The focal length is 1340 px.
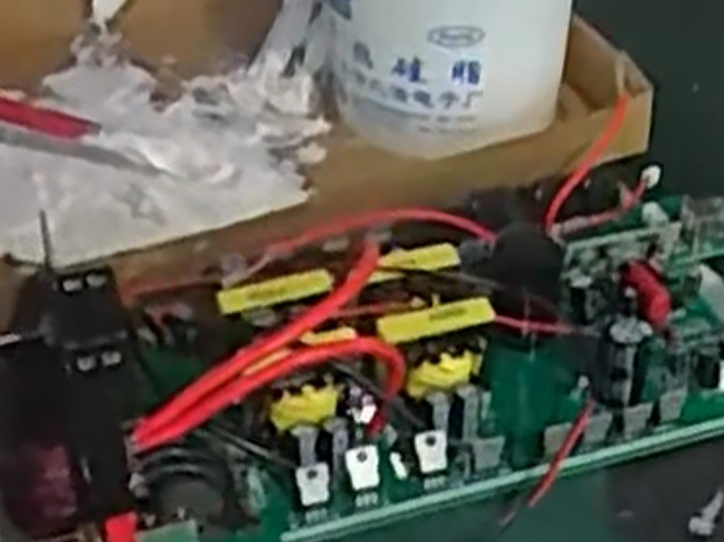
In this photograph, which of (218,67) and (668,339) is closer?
(668,339)

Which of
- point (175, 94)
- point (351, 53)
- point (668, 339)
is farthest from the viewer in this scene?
point (175, 94)

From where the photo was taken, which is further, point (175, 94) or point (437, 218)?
point (175, 94)

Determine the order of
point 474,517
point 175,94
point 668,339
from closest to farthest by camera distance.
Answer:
point 474,517 → point 668,339 → point 175,94

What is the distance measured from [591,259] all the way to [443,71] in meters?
0.108

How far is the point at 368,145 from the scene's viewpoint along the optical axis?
0.604 metres

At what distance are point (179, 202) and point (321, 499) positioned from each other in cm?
17.6

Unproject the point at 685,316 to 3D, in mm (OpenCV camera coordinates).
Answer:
(124, 17, 509)

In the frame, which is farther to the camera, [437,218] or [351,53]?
[351,53]

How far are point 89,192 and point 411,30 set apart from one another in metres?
0.158

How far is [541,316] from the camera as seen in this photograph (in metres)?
0.488

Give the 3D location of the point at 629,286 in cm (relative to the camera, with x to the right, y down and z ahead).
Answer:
(10.4, 0.6, 51.9)

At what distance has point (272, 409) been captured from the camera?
0.453 metres

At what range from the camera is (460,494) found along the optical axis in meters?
0.450

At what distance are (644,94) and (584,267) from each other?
91 millimetres

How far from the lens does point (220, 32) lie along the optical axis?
0.680 metres

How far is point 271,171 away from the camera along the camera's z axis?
1.948 ft

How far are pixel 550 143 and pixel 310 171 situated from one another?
0.361 ft

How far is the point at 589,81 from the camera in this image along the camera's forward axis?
62.3cm

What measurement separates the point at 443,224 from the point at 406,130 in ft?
0.304

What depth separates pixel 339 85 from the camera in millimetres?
606

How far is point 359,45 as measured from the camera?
0.575 m

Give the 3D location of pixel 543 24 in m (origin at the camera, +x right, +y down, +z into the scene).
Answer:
(0.079, -0.108, 0.577)
